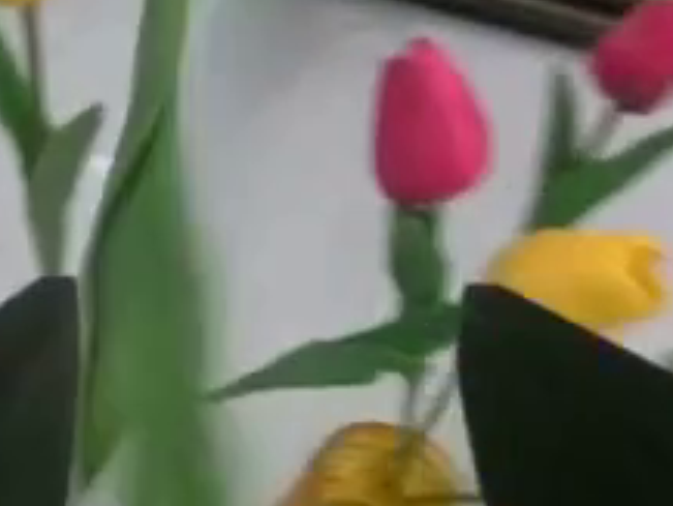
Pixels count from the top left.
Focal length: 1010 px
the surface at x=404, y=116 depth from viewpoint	272 mm.
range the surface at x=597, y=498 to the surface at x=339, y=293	536 mm.
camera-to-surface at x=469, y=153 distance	277 mm.
